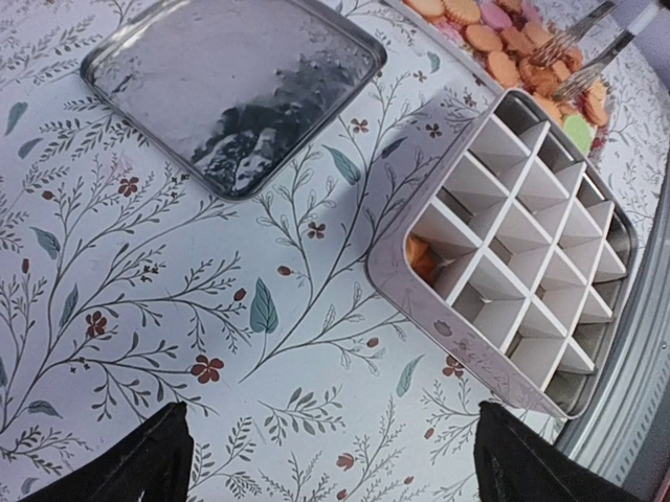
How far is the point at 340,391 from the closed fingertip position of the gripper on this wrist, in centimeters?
12.1

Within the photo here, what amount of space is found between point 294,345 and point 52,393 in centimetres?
16.4

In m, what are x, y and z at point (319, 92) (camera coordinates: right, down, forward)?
(-0.009, -0.113, 0.246)

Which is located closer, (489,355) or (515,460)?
(515,460)

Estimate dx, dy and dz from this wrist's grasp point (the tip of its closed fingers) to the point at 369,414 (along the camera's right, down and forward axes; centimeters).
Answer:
(2.3, 5.5, 11.5)

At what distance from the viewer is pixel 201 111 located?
8.80 inches

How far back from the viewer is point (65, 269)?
18.4 centimetres

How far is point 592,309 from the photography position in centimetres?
21.9

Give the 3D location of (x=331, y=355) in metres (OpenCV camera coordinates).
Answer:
(0.000, 0.067, 0.212)

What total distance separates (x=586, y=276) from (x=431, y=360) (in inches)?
5.13

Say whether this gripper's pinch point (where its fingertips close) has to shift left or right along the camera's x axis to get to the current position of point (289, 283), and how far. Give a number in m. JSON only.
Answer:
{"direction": "left", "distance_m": 0.026}

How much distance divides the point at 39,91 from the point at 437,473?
41.8 cm

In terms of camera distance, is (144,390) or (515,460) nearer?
(515,460)

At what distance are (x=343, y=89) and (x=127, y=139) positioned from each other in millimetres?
162

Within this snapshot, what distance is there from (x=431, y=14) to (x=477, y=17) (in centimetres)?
6.7

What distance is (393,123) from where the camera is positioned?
0.847 ft

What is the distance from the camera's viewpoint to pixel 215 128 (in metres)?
0.223

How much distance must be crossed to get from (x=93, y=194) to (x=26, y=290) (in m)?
0.081

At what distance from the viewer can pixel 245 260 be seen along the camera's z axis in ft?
0.698

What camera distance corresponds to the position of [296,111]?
0.239 meters

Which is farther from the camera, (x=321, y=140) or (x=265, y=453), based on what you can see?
(x=321, y=140)

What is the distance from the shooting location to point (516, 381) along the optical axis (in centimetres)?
18.6

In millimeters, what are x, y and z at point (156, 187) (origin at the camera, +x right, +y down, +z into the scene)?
(-113, -38, 209)

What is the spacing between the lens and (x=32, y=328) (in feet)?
0.559

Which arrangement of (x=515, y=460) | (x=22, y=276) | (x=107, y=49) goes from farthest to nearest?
1. (x=107, y=49)
2. (x=22, y=276)
3. (x=515, y=460)

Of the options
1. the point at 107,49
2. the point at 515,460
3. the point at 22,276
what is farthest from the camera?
the point at 107,49

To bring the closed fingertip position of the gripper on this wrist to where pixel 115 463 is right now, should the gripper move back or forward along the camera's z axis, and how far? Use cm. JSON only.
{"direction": "back", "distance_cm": 3.6}
